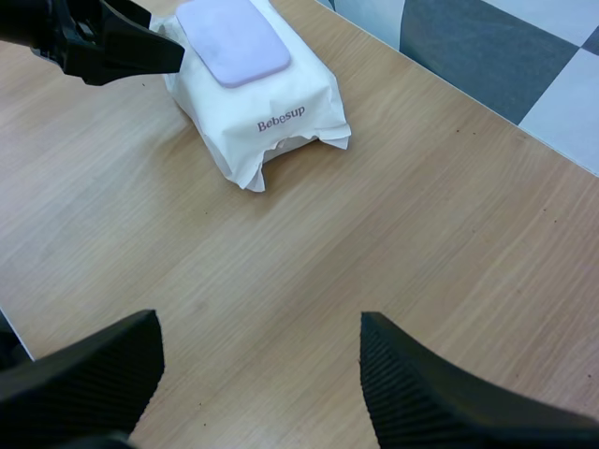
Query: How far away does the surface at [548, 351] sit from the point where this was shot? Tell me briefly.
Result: Maybe 26.4 centimeters.
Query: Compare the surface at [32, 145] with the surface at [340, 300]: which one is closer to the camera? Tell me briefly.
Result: The surface at [340, 300] sits closer.
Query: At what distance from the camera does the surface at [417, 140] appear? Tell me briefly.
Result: Maybe 34.3 centimeters.
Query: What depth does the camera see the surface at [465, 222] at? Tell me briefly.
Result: It's roughly 30.8 centimeters from the lens.
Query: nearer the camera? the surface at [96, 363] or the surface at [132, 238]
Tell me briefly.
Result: Should be the surface at [96, 363].
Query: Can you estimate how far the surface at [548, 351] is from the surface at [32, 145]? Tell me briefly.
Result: I get 49.6 centimeters.
